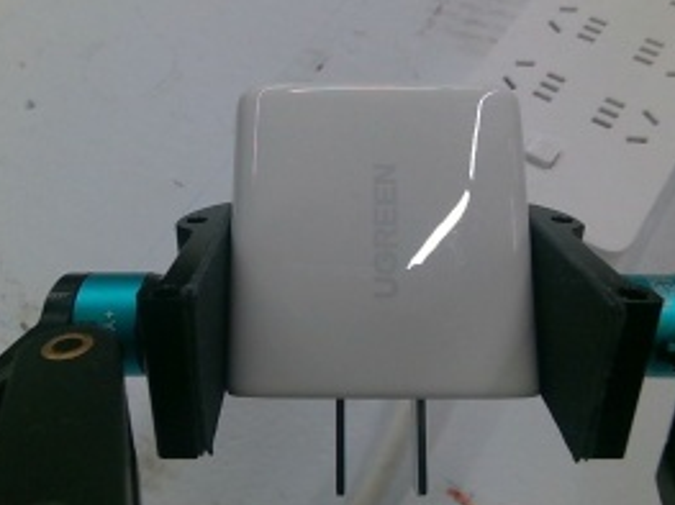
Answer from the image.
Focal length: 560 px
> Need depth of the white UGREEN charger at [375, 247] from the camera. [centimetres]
9.5 centimetres
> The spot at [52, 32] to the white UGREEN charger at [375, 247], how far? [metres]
0.297 metres
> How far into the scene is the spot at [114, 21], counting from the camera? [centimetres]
30.9 centimetres
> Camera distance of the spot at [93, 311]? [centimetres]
8.3 centimetres
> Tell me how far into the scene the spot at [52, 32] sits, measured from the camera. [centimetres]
30.7 centimetres
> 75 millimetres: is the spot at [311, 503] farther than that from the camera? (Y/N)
Y
